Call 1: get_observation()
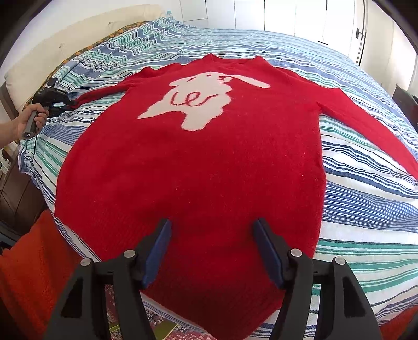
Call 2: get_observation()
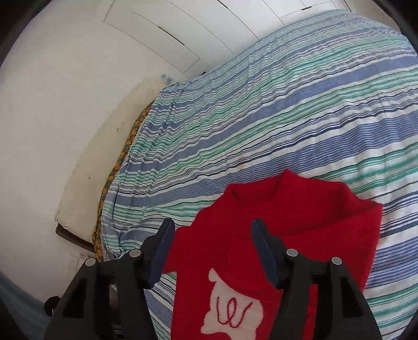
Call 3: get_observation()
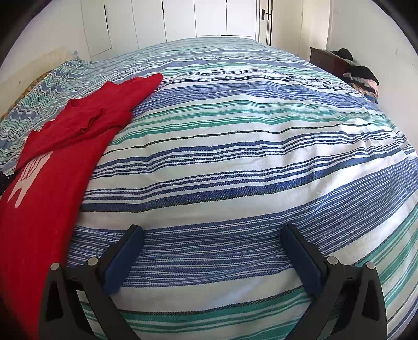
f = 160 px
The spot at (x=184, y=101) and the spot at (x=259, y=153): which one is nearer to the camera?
The spot at (x=259, y=153).
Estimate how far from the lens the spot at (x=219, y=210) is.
About 9.2 cm.
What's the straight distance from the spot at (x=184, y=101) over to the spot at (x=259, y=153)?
About 11.9 cm.
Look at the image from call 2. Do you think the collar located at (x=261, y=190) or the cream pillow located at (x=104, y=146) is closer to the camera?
The collar.
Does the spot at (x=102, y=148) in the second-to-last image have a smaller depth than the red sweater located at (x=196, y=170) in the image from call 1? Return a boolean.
False
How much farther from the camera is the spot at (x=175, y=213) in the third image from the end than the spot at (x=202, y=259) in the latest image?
4.1 cm.
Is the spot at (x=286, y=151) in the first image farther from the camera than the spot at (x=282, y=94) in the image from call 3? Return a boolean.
False
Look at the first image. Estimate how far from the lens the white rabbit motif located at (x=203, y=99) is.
About 21.3 cm.
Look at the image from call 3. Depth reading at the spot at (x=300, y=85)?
About 21.6 cm.
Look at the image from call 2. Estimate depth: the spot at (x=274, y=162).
About 29.9 cm.
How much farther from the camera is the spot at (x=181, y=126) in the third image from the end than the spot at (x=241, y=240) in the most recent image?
9.1 cm.
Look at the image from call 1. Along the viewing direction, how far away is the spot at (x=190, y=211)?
About 11.7 cm.
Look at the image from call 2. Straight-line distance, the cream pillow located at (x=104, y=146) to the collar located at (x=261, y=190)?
About 115.8 cm.
